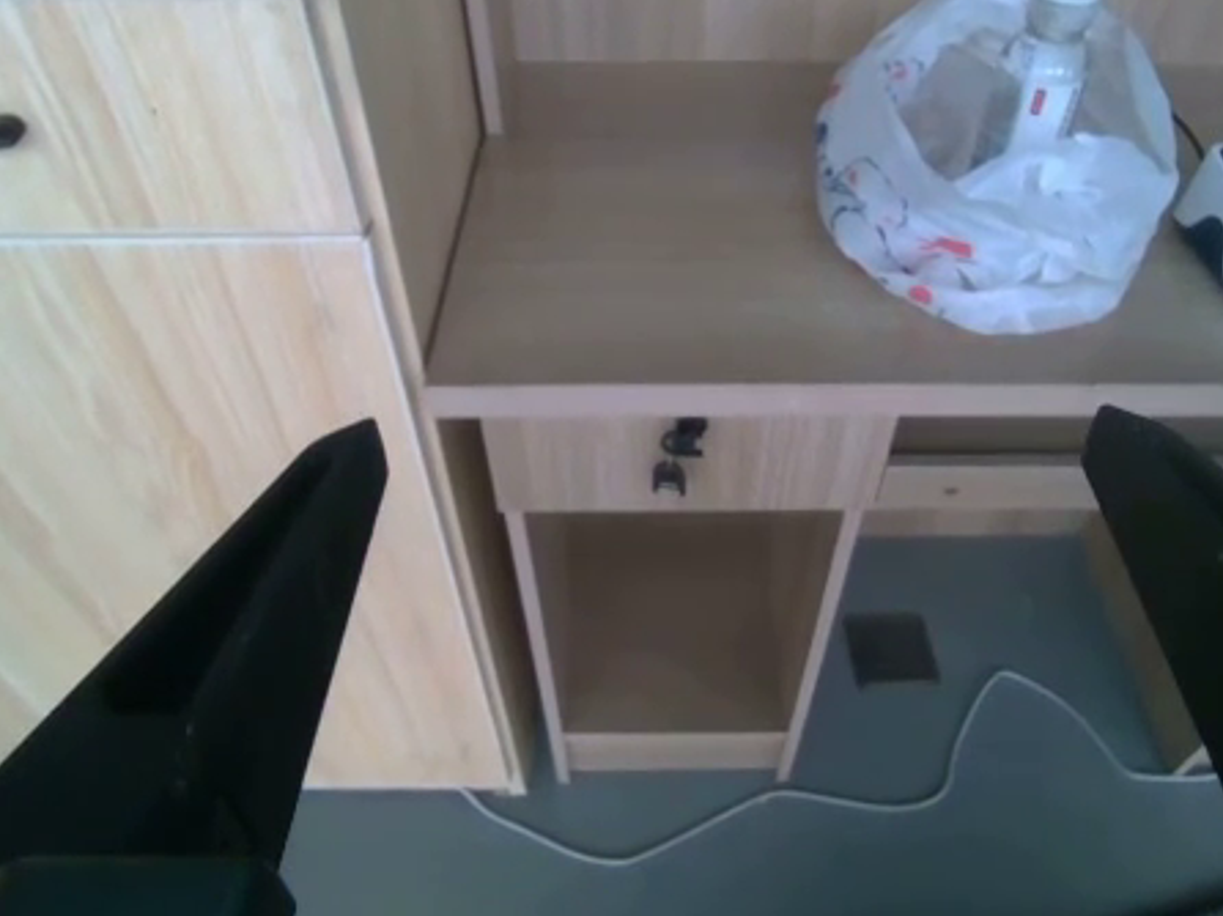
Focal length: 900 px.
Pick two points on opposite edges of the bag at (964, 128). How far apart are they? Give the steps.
True span ≈ 22.2 cm
Edges: (844, 68), (1155, 224)
Span in the image = √((1155 − 844)² + (224 − 68)²) = 348 px
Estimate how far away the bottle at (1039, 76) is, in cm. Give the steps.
True span ≈ 4.5 cm
Edges: (1003, 65), (1081, 89)
Span in the image = √((1081 − 1003)² + (89 − 65)²) = 82 px
Distance = focal length × true span ÷ span in the image = 900 × 4.5 ÷ 82 = 49.4 cm
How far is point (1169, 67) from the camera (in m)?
0.763
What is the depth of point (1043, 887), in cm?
92.2
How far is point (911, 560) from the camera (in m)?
1.148
